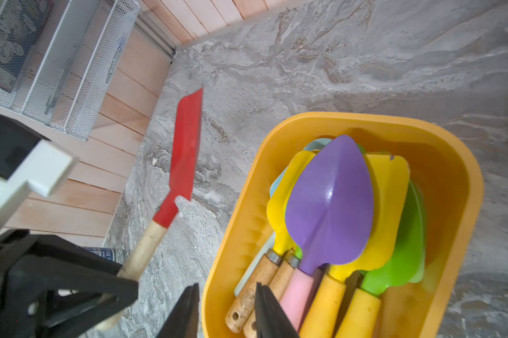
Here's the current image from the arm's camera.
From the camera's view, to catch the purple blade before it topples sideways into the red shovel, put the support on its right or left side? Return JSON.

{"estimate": "left"}

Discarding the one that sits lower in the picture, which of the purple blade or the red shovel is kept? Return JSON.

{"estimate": "the purple blade"}

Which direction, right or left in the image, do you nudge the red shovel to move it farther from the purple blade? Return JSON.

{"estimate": "left"}

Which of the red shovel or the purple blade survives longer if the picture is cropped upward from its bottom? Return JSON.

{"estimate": "the purple blade"}

